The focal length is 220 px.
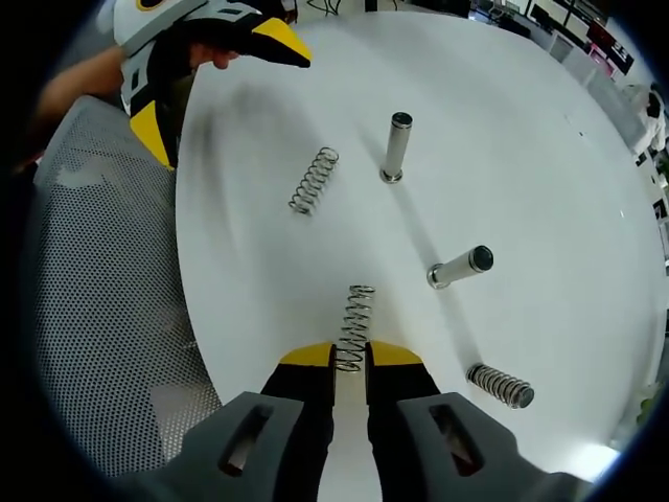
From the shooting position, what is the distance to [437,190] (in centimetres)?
15.1

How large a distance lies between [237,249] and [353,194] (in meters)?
0.093

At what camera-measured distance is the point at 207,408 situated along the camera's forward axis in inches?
4.63

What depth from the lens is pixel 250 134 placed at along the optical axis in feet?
0.596

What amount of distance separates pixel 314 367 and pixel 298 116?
205 mm

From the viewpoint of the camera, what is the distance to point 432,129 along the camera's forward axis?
6.67 inches

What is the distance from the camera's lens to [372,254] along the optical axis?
141 mm

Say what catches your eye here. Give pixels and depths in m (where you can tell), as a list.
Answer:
- spring [355, 326]: 0.129 m
- mesh chair seat [105, 272]

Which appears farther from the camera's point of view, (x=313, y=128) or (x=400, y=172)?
(x=313, y=128)

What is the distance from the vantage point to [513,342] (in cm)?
11.5

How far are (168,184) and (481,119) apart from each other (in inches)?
13.84

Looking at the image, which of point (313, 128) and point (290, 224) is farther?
point (313, 128)

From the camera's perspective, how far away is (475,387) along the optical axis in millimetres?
109

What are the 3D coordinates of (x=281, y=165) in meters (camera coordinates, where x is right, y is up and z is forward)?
(-0.050, 0.067, 0.166)

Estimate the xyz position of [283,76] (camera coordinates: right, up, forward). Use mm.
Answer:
(-75, 216, 211)

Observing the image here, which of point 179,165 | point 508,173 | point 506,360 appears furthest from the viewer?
point 179,165

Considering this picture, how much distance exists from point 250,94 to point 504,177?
29.0 cm

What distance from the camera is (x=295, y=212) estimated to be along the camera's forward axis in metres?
0.153
